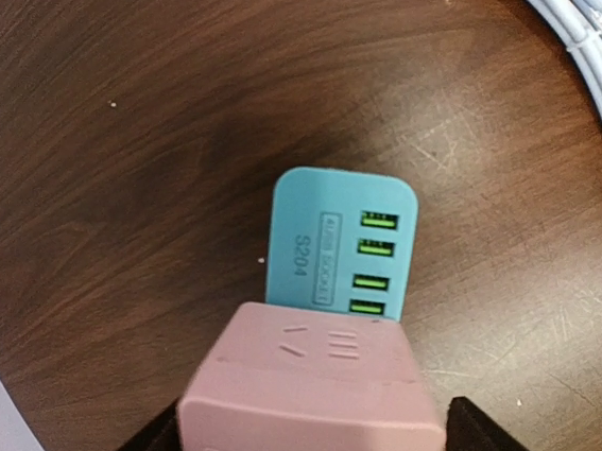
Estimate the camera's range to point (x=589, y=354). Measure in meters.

0.14

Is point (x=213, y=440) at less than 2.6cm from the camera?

no

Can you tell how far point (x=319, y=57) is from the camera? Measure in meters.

0.14

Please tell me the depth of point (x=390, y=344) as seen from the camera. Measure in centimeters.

10

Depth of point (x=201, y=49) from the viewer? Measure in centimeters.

15

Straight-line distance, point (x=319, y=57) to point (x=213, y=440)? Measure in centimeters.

14

